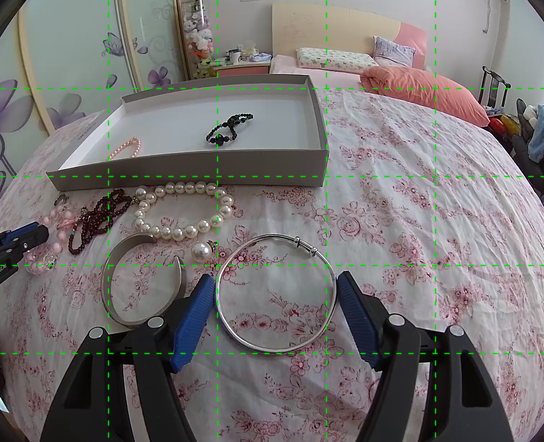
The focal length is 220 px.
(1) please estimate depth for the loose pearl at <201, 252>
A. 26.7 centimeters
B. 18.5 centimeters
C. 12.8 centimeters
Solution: C.
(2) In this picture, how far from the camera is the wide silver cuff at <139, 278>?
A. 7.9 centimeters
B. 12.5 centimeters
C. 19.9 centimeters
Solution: B.
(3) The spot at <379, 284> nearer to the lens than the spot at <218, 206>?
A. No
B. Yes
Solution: B.
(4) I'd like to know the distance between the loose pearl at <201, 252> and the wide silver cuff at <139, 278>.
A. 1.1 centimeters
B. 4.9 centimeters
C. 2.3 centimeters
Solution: B.
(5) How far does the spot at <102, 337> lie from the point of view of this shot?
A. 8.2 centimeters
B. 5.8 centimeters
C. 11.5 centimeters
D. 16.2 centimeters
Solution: B.
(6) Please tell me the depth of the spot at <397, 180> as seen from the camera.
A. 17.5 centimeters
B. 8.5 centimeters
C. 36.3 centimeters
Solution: A.
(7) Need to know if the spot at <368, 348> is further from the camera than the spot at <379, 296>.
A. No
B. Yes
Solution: A.
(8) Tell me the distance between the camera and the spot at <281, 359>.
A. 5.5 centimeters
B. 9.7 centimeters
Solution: B.
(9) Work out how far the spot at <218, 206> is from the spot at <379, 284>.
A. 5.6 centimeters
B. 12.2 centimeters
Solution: B.
